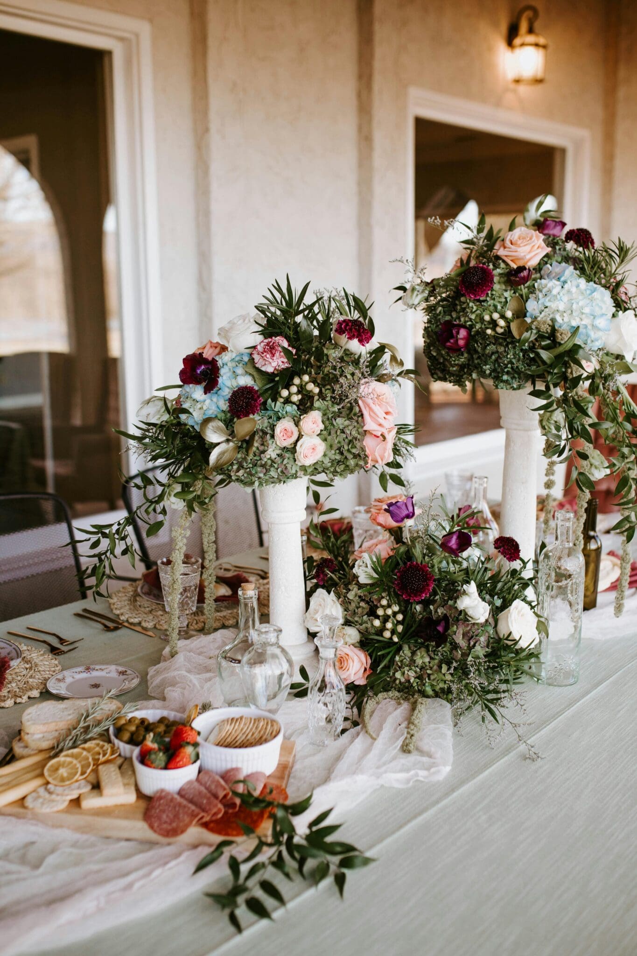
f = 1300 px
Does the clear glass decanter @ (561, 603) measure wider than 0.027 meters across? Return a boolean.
true
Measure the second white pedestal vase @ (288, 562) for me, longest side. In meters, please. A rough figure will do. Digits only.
0.3
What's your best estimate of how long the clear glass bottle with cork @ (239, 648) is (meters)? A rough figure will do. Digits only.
0.2
